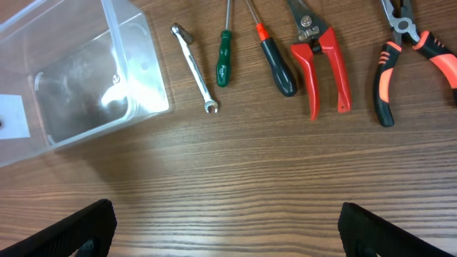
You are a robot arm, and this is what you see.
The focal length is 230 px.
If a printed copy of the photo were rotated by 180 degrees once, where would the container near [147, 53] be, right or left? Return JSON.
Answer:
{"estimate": "right"}
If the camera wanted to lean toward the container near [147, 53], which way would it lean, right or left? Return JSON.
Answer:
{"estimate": "left"}
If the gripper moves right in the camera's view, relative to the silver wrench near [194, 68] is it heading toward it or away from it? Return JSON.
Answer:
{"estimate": "away from it"}
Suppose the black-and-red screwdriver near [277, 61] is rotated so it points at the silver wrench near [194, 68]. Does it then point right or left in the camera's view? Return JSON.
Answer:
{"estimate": "left"}
